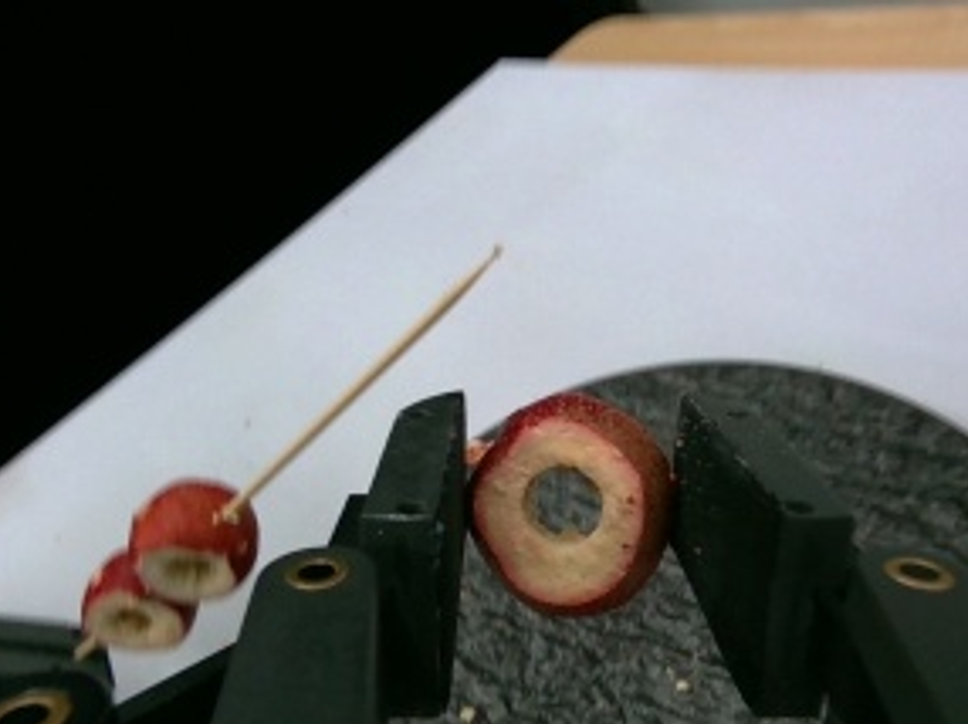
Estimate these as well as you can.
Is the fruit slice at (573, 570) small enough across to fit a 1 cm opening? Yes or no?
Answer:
no
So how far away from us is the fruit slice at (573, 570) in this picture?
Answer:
8.5 cm
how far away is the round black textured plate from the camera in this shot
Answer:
19.3 cm
